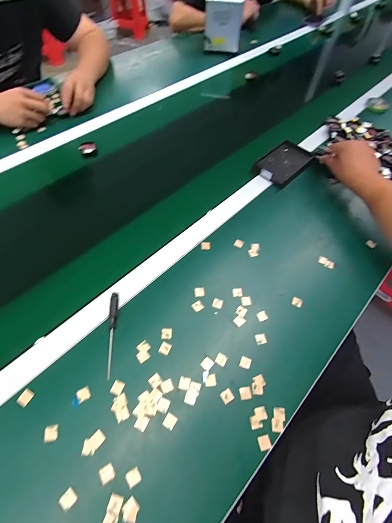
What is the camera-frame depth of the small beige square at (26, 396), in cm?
36.9
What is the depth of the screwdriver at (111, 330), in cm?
41.6
